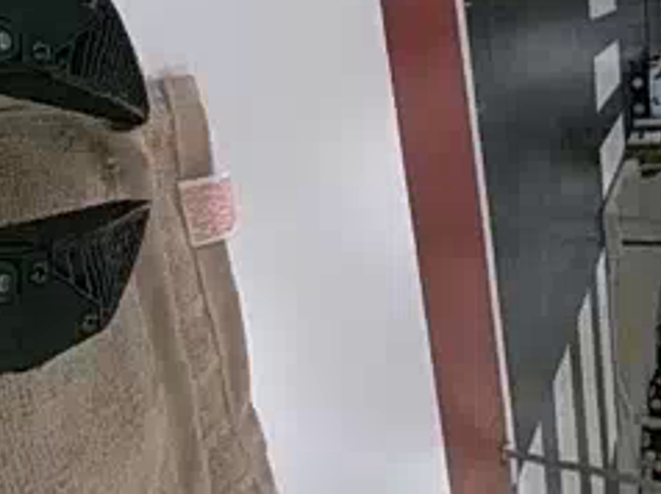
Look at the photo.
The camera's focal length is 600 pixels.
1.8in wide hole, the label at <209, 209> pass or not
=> yes
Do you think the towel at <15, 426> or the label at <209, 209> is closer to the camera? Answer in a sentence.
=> Of the label at <209, 209> and the towel at <15, 426>, the one nearer the lens is the towel.
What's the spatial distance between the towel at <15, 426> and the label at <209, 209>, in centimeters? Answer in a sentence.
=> From the towel at <15, 426> to the label at <209, 209> it is 9.8cm.
